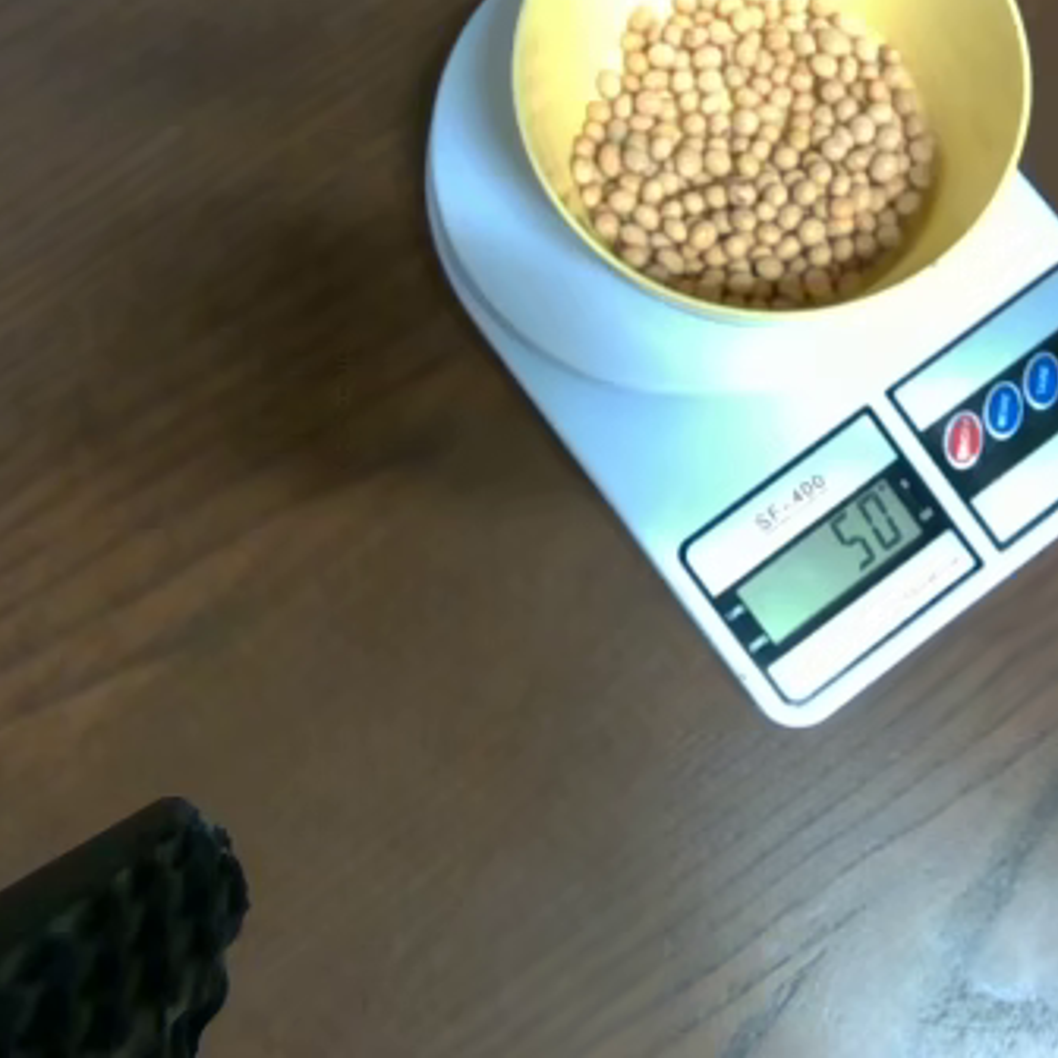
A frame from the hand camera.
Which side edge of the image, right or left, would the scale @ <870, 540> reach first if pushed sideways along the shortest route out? right
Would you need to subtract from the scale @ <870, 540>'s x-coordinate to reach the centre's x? yes
